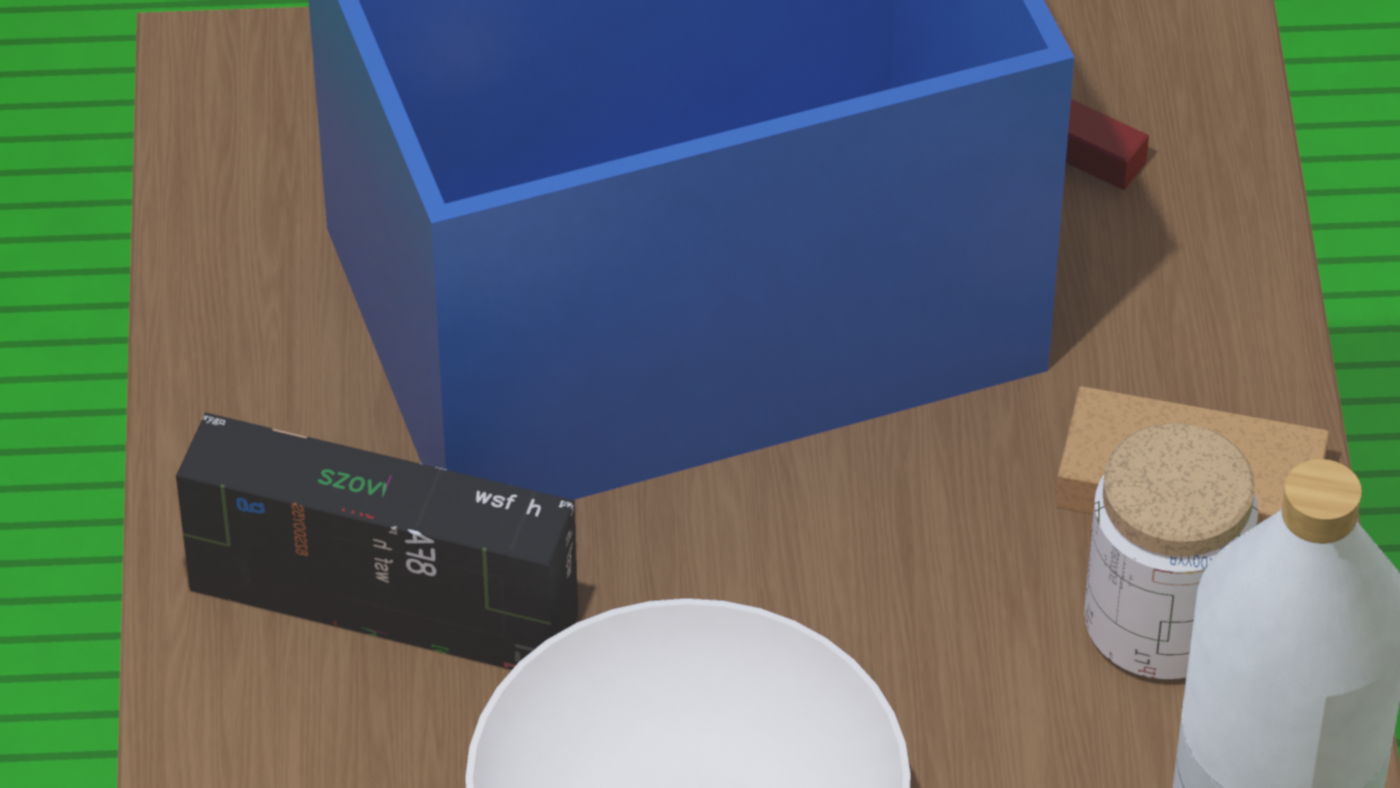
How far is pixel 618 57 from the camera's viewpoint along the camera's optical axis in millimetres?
2516

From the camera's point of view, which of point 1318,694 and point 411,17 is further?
point 411,17

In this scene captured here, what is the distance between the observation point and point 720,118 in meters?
2.575

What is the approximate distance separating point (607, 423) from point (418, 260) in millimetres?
143

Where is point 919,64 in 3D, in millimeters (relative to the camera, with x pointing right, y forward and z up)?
(107, 2540, 161)

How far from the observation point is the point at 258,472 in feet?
7.688

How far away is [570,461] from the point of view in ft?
7.944

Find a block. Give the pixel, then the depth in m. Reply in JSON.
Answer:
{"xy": [1104, 146], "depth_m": 2.556}

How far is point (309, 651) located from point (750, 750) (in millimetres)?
211

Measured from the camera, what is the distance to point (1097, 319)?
251.5 cm

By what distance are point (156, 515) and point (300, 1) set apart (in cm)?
117.6

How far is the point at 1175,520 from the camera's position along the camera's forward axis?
230.2 centimetres

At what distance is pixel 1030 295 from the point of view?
2.445 meters

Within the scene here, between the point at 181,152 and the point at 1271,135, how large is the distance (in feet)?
1.775

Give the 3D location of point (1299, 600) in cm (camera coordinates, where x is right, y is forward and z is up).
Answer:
(23.8, 207.1, -8.2)

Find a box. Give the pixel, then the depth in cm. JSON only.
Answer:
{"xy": [376, 542], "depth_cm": 233.6}

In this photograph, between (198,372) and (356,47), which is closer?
(356,47)

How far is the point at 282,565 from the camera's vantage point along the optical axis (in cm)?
237.2

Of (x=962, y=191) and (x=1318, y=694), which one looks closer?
(x=1318, y=694)
